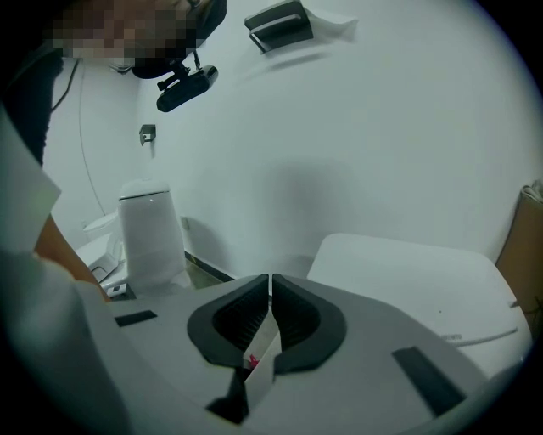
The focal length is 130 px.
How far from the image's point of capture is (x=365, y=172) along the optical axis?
9.46 inches

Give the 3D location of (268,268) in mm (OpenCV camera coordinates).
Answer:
(-8, 208, 477)

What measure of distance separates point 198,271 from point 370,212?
3.449 feet

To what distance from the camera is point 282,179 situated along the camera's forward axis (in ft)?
1.122

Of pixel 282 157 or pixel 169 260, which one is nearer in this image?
pixel 282 157

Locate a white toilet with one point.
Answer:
(149, 234)

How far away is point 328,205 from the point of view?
0.994 feet

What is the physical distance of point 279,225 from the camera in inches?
15.44

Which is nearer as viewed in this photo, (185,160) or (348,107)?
(348,107)

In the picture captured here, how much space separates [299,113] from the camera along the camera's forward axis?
10.30 inches

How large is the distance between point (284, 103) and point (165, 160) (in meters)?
0.829

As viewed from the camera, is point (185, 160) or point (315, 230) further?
point (185, 160)

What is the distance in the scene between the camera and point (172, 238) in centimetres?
36.9

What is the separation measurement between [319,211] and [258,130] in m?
0.282

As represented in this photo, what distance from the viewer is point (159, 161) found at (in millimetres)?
714

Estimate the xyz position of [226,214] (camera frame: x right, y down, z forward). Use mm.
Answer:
(-173, 1, 496)

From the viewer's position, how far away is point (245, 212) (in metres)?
0.444

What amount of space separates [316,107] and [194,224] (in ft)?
2.447
